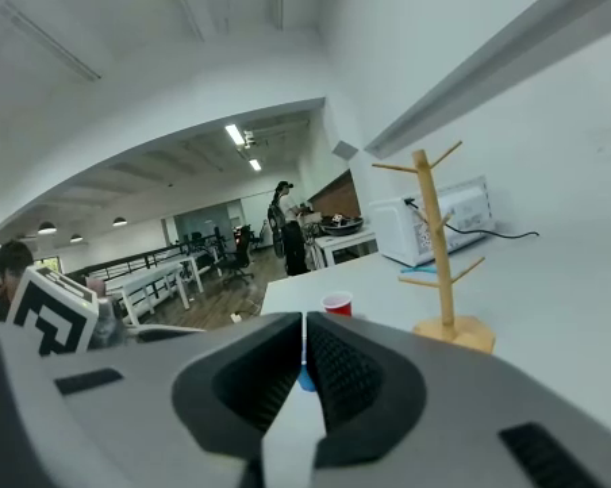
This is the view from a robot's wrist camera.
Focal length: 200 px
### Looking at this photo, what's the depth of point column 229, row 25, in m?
Approximately 1.444 metres.

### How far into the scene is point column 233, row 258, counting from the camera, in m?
About 3.840 metres.

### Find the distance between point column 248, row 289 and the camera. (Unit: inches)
Around 133.4 inches.

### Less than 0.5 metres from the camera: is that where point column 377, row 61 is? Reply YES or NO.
NO.

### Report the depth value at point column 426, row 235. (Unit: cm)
Depth: 64.2 centimetres.

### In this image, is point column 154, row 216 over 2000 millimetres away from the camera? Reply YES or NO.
YES.

